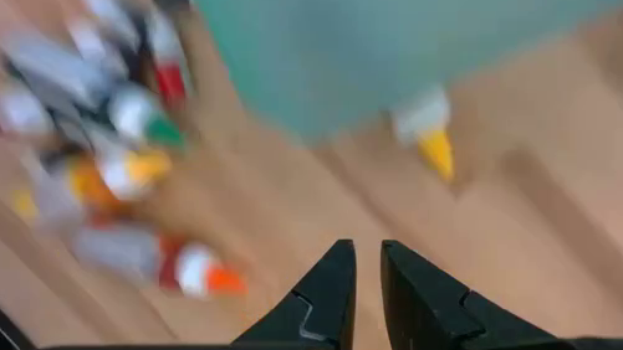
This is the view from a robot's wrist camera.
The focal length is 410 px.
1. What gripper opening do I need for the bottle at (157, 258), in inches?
That'd be about 1.2 inches.
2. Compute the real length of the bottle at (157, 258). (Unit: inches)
4.8 inches or so.
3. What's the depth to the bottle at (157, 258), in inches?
10.1 inches from the camera.
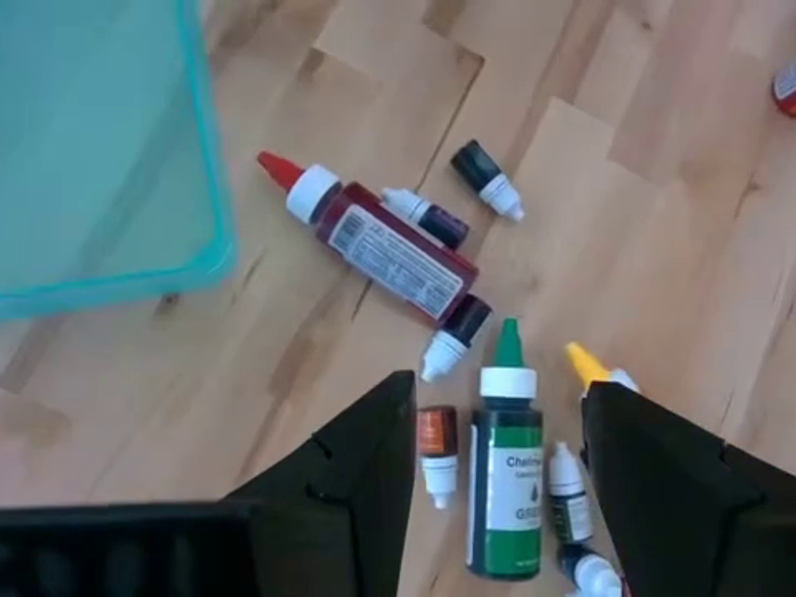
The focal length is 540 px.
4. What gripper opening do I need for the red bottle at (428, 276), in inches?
That'd be about 1.2 inches.
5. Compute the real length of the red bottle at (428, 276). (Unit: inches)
4.7 inches or so.
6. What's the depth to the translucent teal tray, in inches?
10.2 inches from the camera.
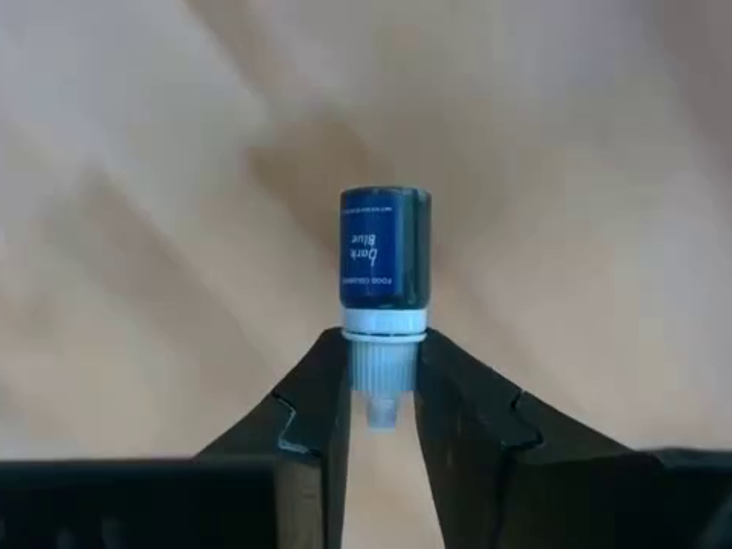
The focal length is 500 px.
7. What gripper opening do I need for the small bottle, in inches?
That'd be about 0.6 inches.
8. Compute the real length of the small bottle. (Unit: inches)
2.0 inches or so.
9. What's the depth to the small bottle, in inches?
3.7 inches from the camera.
